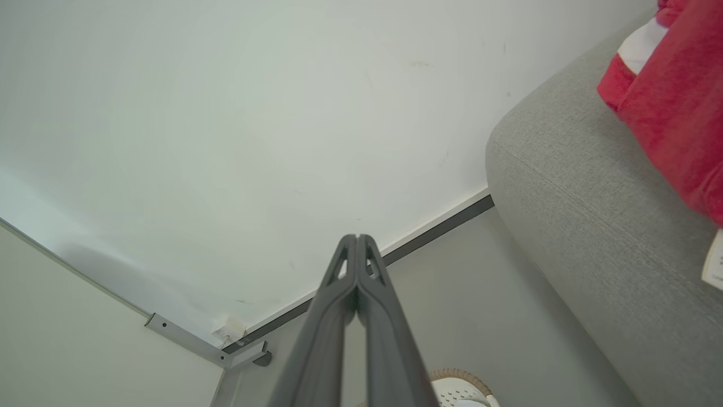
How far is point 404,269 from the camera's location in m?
0.84

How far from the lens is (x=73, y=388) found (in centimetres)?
60.3

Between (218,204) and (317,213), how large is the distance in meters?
0.28

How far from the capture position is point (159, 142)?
2.197 ft

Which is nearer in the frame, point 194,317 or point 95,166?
point 95,166

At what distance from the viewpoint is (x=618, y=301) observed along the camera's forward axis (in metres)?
0.21

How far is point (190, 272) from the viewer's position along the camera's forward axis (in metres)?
0.91

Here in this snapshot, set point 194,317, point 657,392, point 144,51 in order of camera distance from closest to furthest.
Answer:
1. point 657,392
2. point 144,51
3. point 194,317

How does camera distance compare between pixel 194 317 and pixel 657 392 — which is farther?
pixel 194 317

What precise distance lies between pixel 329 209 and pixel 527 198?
1.754 ft

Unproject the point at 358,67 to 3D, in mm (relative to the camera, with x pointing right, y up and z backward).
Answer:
(-5, 335, -585)

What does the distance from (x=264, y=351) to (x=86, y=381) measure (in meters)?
0.44

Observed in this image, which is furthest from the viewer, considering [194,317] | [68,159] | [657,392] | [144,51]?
[194,317]

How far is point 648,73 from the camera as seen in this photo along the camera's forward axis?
0.586ft

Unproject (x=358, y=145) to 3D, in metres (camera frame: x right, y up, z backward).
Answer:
(-0.005, 0.195, -0.678)

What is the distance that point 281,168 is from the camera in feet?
2.33

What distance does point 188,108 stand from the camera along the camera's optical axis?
24.68 inches

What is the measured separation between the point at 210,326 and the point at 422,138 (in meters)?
1.03

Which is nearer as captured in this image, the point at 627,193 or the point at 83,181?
the point at 627,193

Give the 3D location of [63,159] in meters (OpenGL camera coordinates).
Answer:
(-0.779, 0.173, -0.687)

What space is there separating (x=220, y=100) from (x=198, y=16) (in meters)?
0.16

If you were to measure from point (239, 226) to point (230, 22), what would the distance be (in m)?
0.50

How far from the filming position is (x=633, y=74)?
202mm
